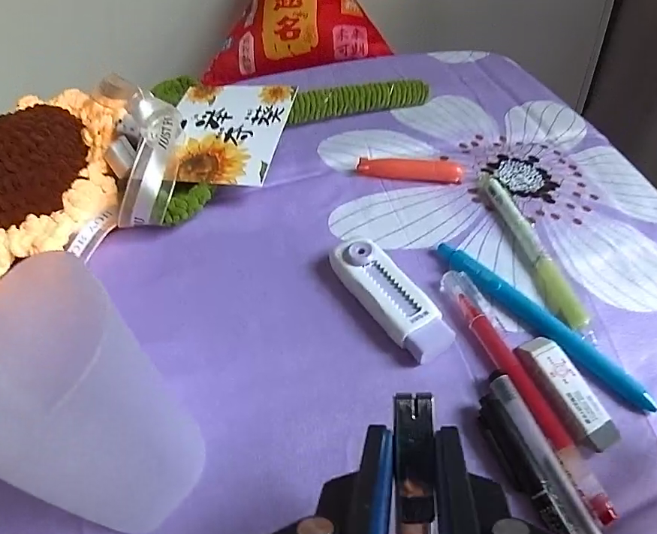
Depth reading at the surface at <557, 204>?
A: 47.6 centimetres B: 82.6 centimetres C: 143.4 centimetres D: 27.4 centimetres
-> D
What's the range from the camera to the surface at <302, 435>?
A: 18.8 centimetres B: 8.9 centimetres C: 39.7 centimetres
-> A
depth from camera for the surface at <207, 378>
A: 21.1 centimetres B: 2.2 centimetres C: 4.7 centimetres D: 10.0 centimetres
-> A
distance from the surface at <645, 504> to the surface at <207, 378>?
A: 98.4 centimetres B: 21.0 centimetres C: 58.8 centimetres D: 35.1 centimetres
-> B
